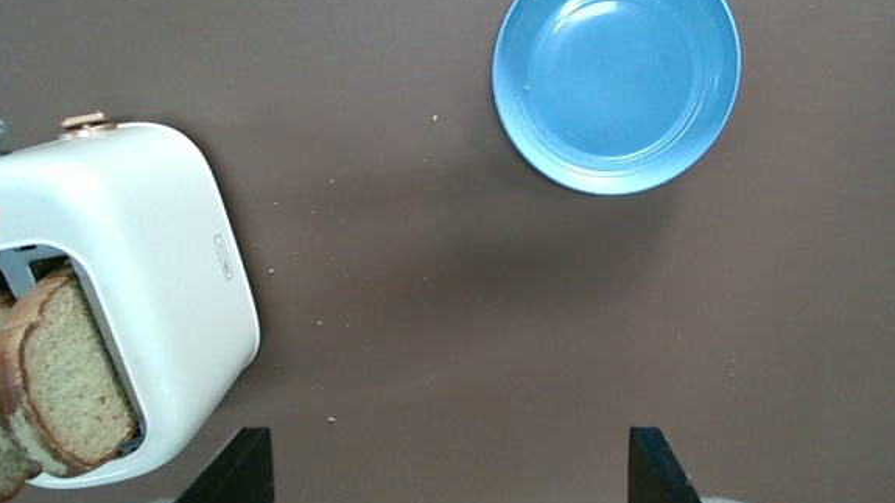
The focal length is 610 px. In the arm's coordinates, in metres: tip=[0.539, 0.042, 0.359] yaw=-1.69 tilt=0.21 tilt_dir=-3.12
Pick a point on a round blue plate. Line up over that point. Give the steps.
Round blue plate: pixel (618, 55)
Spot straight below the gripper: (465, 157)
Error right in the picture ≈ 0.127 m
Error up in the picture ≈ 0.083 m
Picture right, in the arm's axes = (cos(yaw), sin(yaw)) = (cos(-1.69), sin(-1.69)) = (-0.119, -0.993)
Picture up, in the arm's axes = (-sin(yaw), cos(yaw)) = (0.993, -0.119)
Move = error right × picture right + error up × picture up = 0.127 × (-0.119, -0.993) + 0.083 × (0.993, -0.119) = (0.067, -0.136) m
New position = tip + move = (0.539, 0.042) + (0.067, -0.136) = (0.606, -0.094) m
Length of the move = √(0.067² + (-0.136)²) = 0.152 m
Lined up already (within 0.02 m)? 0.152 ≥ 0.02, so no
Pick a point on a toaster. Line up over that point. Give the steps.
Toaster: pixel (120, 201)
Spot straight below the gripper: (465, 157)
Error right in the picture ≈ -0.213 m
Error up in the picture ≈ 0.007 m, ignoring height (the point only appears below the landing spot because of the viewpoint)
Picture right, in the arm's axes = (cos(yaw), sin(yaw)) = (cos(-1.69), sin(-1.69)) = (-0.119, -0.993)
Picture up, in the arm's axes = (-sin(yaw), cos(yaw)) = (0.993, -0.119)
Move = error right × picture right + error up × picture up = -0.213 × (-0.119, -0.993) + 0.007 × (0.993, -0.119) = (0.032, 0.211) m
New position = tip + move = (0.539, 0.042) + (0.032, 0.211) = (0.571, 0.253) m
Length of the move = √(0.032² + 0.211²) = 0.213 m
Lined up already (within 0.02 m)? 0.213 ≥ 0.02, so no
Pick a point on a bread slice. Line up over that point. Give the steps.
Bread slice: pixel (58, 397)
Spot straight below the gripper: (465, 157)
Error right in the picture ≈ -0.226 m
Error up in the picture ≈ -0.084 m
Picture right, in the arm's axes = (cos(yaw), sin(yaw)) = (cos(-1.69), sin(-1.69)) = (-0.119, -0.993)
Picture up, in the arm's axes = (-sin(yaw), cos(yaw)) = (0.993, -0.119)
Move = error right × picture right + error up × picture up = -0.226 × (-0.119, -0.993) + (-0.084) × (0.993, -0.119) = (-0.057, 0.234) m
New position = tip + move = (0.539, 0.042) + (-0.057, 0.234) = (0.482, 0.276) m
Length of the move = √((-0.057)² + 0.234²) = 0.241 m
Lined up already (within 0.02 m)? 0.241 ≥ 0.02, so no
